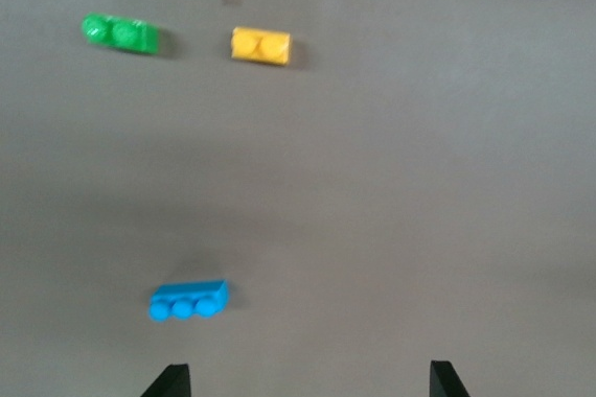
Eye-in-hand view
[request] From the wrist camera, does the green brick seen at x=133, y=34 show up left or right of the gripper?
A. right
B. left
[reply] B.
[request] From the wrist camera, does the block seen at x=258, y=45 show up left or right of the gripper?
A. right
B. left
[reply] B.
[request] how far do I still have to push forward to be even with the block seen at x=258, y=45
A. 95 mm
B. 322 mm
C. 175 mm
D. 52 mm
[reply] B.
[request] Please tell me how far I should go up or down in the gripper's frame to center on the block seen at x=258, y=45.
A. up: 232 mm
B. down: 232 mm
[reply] A.
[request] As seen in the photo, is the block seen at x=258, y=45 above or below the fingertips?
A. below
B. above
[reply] B.
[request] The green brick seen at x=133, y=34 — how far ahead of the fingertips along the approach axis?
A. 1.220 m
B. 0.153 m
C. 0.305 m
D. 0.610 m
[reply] C.
